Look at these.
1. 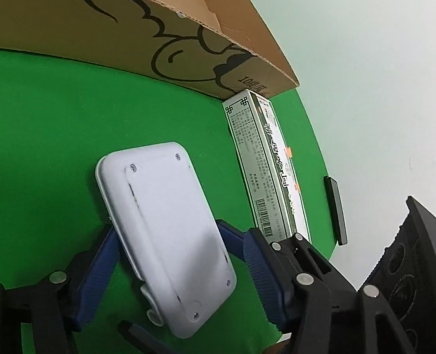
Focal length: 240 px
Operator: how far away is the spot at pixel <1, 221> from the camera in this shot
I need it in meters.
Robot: 0.070
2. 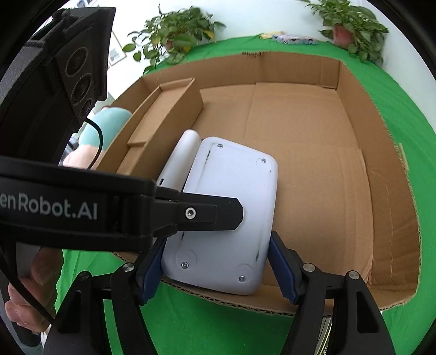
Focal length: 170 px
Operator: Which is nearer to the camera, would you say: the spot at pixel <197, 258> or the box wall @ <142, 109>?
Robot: spot at pixel <197, 258>
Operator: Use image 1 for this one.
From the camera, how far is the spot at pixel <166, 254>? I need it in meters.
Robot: 0.112
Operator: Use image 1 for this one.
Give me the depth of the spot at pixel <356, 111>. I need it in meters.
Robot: 0.563
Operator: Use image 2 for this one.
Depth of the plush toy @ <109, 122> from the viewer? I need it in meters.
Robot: 0.220
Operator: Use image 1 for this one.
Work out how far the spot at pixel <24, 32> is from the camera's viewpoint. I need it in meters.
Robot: 0.076
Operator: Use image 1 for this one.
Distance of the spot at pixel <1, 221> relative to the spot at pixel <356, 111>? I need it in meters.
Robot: 0.711
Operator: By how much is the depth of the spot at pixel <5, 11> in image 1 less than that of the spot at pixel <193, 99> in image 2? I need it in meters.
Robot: 0.207
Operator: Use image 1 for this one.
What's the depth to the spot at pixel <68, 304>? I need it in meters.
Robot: 0.059
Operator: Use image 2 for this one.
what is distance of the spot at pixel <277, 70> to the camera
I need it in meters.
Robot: 0.270
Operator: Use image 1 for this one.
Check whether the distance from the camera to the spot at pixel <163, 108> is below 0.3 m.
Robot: Yes
